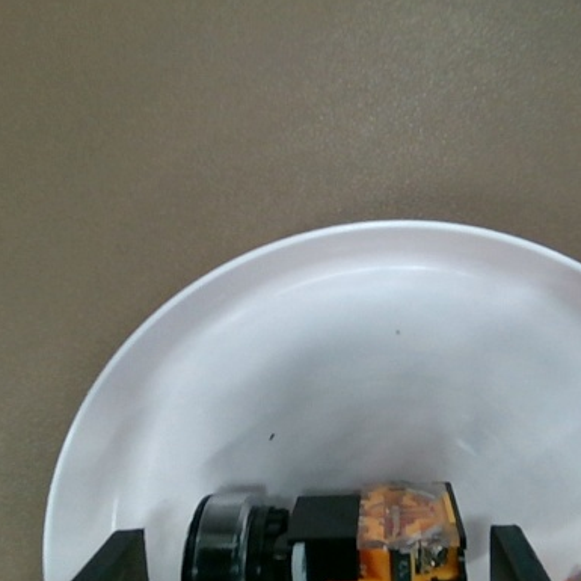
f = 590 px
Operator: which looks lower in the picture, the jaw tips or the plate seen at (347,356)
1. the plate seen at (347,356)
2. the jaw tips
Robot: 2
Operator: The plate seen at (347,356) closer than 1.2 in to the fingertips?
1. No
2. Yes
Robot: 1
